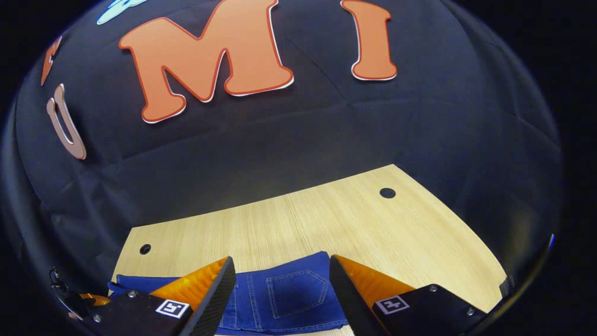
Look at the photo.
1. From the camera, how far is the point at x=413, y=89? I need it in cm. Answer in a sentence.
The point at x=413, y=89 sits 47.6 cm from the camera.
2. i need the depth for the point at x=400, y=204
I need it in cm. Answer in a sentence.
From where the picture was taken, the point at x=400, y=204 is about 50.8 cm away.
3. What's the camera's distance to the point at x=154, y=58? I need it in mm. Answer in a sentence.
The z-distance from the camera to the point at x=154, y=58 is 235 mm.
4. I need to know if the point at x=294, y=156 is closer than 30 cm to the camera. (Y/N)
N
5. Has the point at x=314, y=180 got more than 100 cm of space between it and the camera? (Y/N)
N
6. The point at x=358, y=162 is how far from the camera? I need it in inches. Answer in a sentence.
From where the picture was taken, the point at x=358, y=162 is about 24.3 in away.
